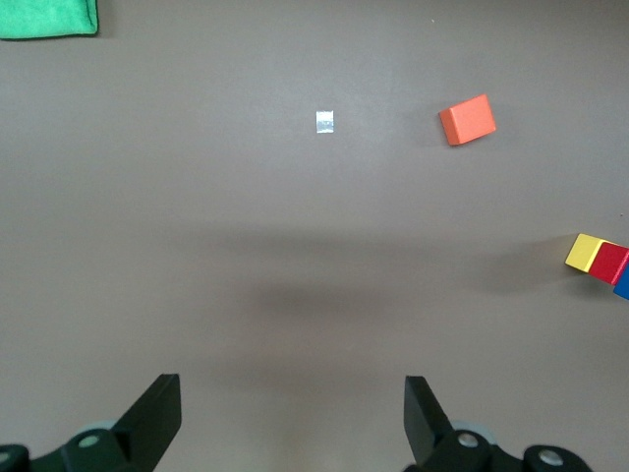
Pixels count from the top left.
Give me the depth of the spot at (578, 103).
approximately 526 mm
dist the spot at (588, 426) to the spot at (160, 65)?
approximately 871 mm
Find the real distance, not the image one, between the spot at (239, 252) and the spot at (550, 164).
approximately 474 mm
Which has the larger distance to the camera, the spot at (588, 426) or the spot at (160, 65)?
the spot at (588, 426)
Camera-to-spot at (557, 109) range?
approximately 529 mm
distance from the spot at (317, 236) to the spot at (557, 109)?
approximately 382 mm
